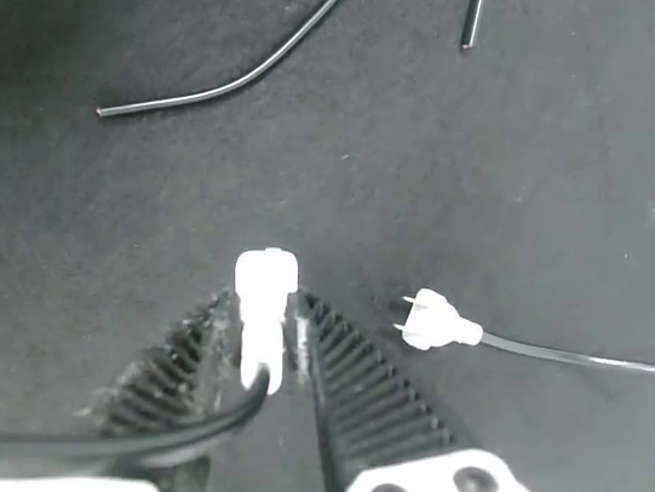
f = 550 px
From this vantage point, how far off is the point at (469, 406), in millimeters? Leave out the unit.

260

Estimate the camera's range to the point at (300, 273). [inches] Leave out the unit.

8.3

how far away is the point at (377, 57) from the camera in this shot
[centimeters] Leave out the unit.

20.4

